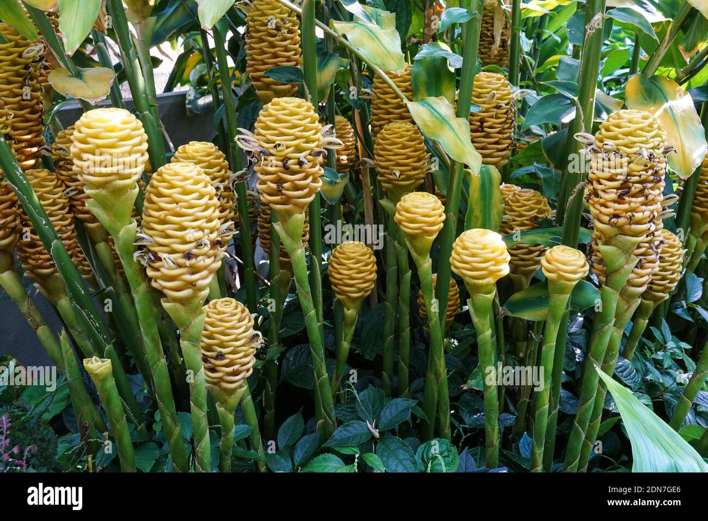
Input: Looking at this photo, is the broad banana-like leaf at x=539, y=301 or the green stem at x=237, y=168 farther from where the picture was taken?
Output: The green stem.
Input: Set the gripper width for the yellow cone-shaped flower head at x=182, y=232: how wide is it?
Output: About 10 centimetres.
Input: Find the distance between the tapered flower stalk at x=115, y=207 and the camera.
Output: About 105 centimetres.
Input: I'm curious how long the yellow cone-shaped flower head at x=182, y=232 is.
Output: About 16 centimetres.
Input: Pick the farther one: the yellow cone-shaped flower head at x=182, y=232 or the thick green stalk at x=457, y=167.
Output: The thick green stalk.
